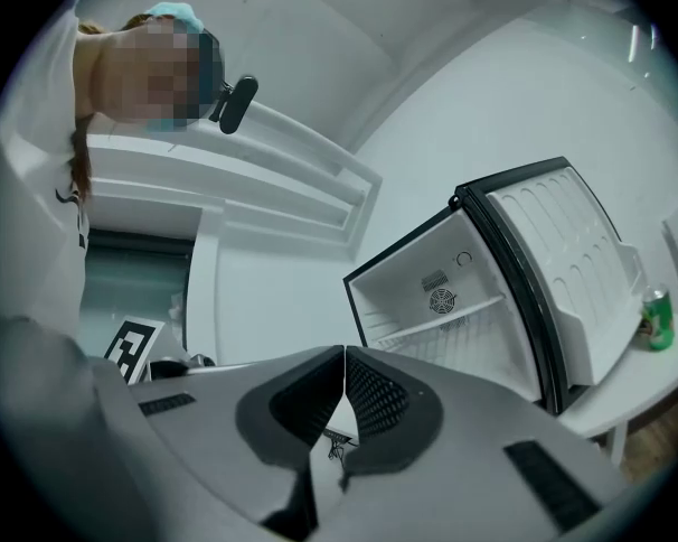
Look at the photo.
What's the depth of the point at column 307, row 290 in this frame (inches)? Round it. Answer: Roughly 39 inches.
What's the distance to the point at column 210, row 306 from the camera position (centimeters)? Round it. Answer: Approximately 59 centimeters.
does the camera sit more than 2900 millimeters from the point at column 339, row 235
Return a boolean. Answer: false
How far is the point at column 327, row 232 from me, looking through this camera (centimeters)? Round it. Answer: The camera is 135 centimeters from the point at column 327, row 232.
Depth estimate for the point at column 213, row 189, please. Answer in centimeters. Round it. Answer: That's 84 centimeters.
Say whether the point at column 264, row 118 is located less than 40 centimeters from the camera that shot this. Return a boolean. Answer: false
